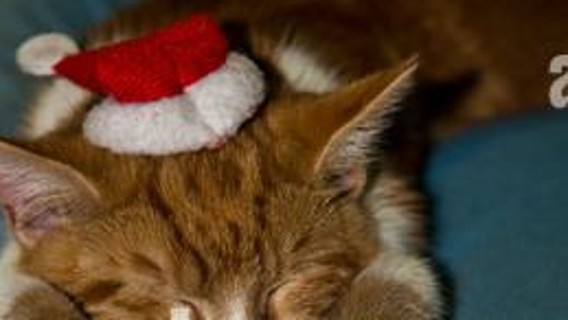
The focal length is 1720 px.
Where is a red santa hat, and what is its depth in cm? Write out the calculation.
Position in the image: (156, 86)
Edges: (20, 66), (262, 99)
Span in pixels = √((262 − 20)² + (99 − 66)²) = 244 px
Real span ≈ 6.0 cm
Depth = focal length × real span ÷ span in pixels = 1720 × 6.0 ÷ 244 = 42.3 cm
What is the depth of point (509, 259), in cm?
47.1
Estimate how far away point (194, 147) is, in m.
0.429
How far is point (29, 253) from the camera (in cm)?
44.1
